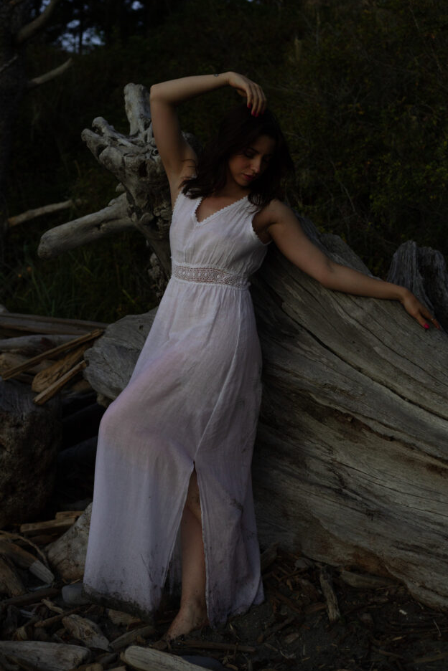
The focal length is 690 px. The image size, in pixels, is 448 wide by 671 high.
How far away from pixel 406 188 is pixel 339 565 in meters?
3.43

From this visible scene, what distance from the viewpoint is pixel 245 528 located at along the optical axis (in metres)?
3.48

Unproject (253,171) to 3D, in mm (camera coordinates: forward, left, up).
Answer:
(3293, -143, 787)

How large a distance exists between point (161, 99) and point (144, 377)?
1.37m

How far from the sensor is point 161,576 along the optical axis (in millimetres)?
3309

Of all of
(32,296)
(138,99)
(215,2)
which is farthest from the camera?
(215,2)

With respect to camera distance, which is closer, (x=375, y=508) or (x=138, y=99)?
(x=375, y=508)

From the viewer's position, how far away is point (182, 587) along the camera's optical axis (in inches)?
131

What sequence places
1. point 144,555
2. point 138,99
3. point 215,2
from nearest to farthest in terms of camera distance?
point 144,555
point 138,99
point 215,2

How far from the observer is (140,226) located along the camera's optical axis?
396 centimetres

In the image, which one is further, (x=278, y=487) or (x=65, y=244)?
(x=65, y=244)

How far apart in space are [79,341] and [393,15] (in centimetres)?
537

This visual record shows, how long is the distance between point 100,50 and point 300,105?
5.17 m

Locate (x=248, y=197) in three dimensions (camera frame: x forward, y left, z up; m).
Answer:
(3.39, -0.12, 0.68)

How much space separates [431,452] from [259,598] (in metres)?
1.09

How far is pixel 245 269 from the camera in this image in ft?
11.3

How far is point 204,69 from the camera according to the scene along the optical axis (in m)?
9.06

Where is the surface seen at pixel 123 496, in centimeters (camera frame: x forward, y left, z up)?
(330, 48, -77)

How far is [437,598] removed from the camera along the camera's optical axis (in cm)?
312

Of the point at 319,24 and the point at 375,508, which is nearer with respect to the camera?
the point at 375,508

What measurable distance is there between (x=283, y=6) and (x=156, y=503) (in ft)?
33.6

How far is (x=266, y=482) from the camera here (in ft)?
12.1

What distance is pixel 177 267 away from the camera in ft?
11.4
